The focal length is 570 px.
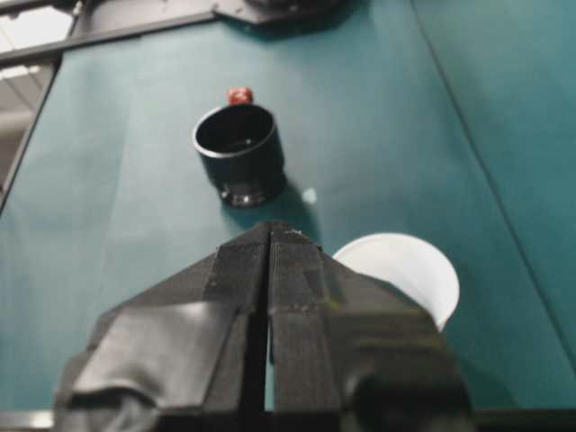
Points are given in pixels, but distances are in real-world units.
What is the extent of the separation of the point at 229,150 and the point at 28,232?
0.207m

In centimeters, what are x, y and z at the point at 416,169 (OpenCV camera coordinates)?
(10.4, -6.5, 50.3)

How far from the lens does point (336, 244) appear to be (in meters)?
0.458

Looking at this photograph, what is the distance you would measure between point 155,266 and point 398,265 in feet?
0.697

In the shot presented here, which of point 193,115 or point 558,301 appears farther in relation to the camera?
point 193,115

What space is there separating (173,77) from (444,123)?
1.104 feet

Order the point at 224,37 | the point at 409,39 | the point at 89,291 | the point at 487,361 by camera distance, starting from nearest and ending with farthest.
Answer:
the point at 487,361 < the point at 89,291 < the point at 409,39 < the point at 224,37

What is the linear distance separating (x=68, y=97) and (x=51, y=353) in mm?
384

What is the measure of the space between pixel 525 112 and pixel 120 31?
0.560m

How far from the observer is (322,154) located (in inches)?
21.18

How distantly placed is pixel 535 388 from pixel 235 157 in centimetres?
27.5

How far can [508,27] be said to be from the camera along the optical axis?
0.636m

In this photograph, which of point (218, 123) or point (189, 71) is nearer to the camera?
point (218, 123)

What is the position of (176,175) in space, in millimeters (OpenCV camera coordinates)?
(-120, -66, 554)

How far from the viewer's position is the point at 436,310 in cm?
35.1

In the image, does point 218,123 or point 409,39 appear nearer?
point 218,123

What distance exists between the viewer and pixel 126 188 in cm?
55.3

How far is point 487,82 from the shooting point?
573 mm

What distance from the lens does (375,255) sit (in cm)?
37.5

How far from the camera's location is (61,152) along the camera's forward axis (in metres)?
0.615

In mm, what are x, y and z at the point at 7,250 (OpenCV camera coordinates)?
(-272, 7, 521)

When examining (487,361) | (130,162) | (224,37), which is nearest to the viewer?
(487,361)

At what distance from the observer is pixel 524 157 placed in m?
0.493
